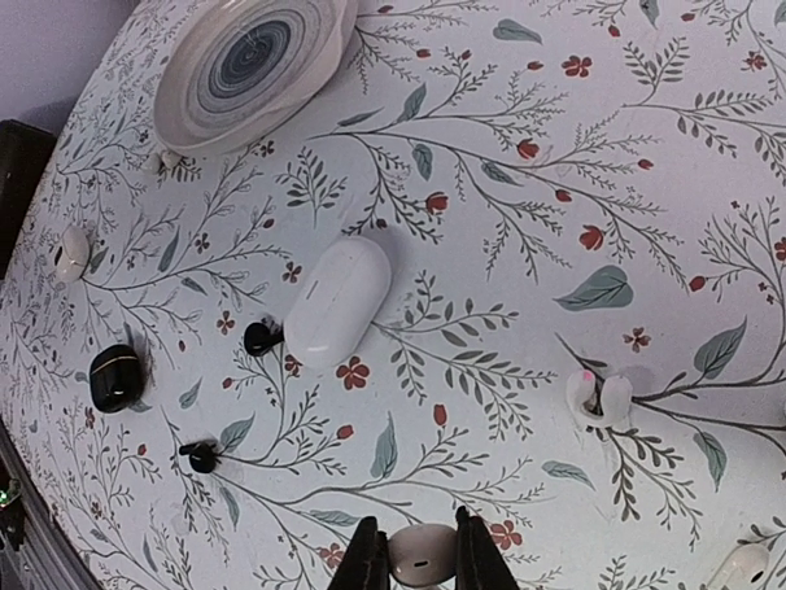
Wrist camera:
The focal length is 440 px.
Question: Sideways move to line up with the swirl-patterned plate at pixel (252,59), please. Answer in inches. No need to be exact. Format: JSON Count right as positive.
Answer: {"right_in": -5}

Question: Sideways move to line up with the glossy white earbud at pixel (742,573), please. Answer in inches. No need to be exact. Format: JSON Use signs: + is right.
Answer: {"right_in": 6}

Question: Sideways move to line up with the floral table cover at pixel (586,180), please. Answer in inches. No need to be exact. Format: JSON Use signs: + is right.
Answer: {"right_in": 3}

